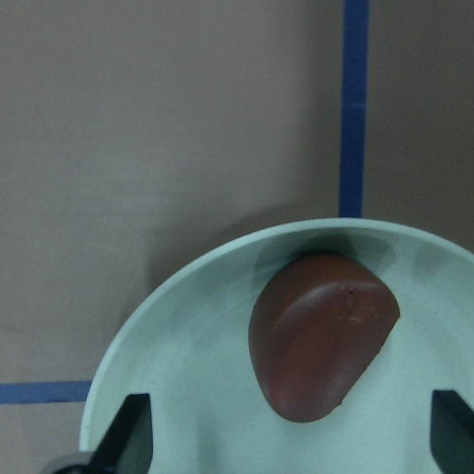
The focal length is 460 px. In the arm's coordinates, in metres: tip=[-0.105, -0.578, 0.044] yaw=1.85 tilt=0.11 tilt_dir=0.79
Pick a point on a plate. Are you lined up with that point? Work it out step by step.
Plate: pixel (191, 347)
Spot straight below the gripper: (287, 399)
Gap right in the image ≈ -0.036 m
Gap up in the image ≈ 0.004 m
Image right, in the arm's axes = (cos(yaw), sin(yaw)) = (cos(1.85), sin(1.85)) = (-0.276, 0.961)
Image up, in the arm's axes = (-sin(yaw), cos(yaw)) = (-0.961, -0.276)
Move = gap right · image right + gap up · image up = -0.036 · (-0.276, 0.961) + 0.004 · (-0.961, -0.276) = (0.006, -0.036) m
New position = tip + move = (-0.105, -0.578) + (0.006, -0.036) = (-0.099, -0.614) m
Distance to move = √(0.006² + (-0.036)²) = 0.036 m
Lined up (within 0.02 m)? 0.036 ≥ 0.02, so no
